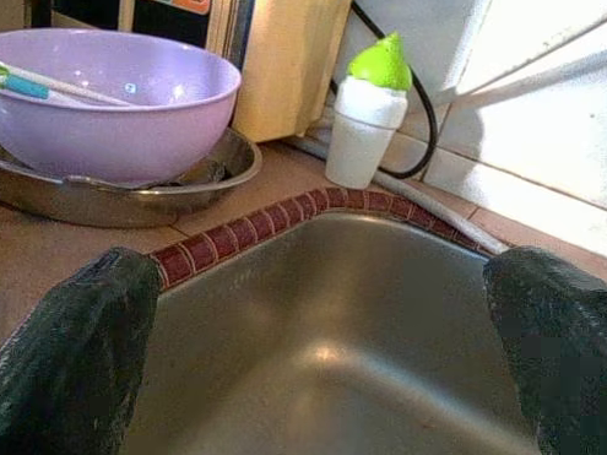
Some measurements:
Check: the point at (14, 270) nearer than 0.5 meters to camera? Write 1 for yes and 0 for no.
1
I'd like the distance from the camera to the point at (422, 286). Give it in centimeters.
about 37.3 centimeters
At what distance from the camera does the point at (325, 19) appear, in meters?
about 0.382 meters
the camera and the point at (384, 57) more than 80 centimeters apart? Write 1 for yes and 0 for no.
0
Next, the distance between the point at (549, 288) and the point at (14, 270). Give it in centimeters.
about 20.0 centimeters
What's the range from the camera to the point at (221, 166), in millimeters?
about 328 millimeters
